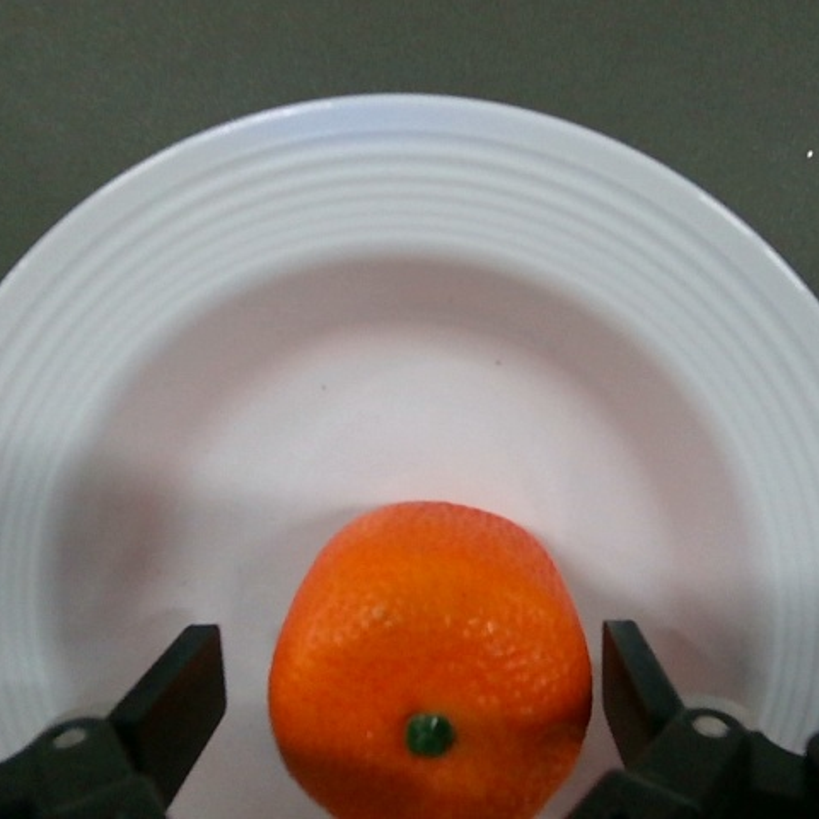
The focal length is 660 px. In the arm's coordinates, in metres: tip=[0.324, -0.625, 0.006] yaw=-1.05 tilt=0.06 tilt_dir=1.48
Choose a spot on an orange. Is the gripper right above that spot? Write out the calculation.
Orange: at (430, 667)
Where the gripper would land: (415, 666)
Gap right in the picture ~ 0.008 m
Gap up in the picture ~ 0.018 m
Picture right, in the arm's axes = (cos(yaw), sin(yaw)) = (cos(-1.05), sin(-1.05)) = (0.498, -0.867)
Picture up, in the arm's axes = (-sin(yaw), cos(yaw)) = (0.867, 0.498)
Move = gap right * picture right + gap up * picture up = 0.008 * (0.498, -0.867) + 0.018 * (0.867, 0.498) = (0.020, 0.002) m
Goal = tip + move = (0.324, -0.625) + (0.020, 0.002) = (0.344, -0.623) m
Distance to move = sqrt(0.020**2 + 0.002**2) = 0.02010 m
Lined up (within 0.02 m)? 0.02010 >= 0.02, so no
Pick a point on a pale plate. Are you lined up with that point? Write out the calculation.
Pale plate: at (420, 171)
Where the gripper would land: (415, 666)
Gap right in the picture ~ 0.005 m
Gap up in the picture ~ 0.116 m
Picture right, in the arm's axes = (cos(yaw), sin(yaw)) = (cos(-1.05), sin(-1.05)) = (0.498, -0.867)
Picture up, in the arm's axes = (-sin(yaw), cos(yaw)) = (0.867, 0.498)
Move = gap right * picture right + gap up * picture up = 0.005 * (0.498, -0.867) + 0.116 * (0.867, 0.498) = (0.103, 0.053) m
Goal = tip + move = (0.324, -0.625) + (0.103, 0.053) = (0.427, -0.572) m
Distance to move = sqrt(0.103**2 + 0.053**2) = 0.116 m
Lined up (within 0.02 m)? 0.116 >= 0.02, so no
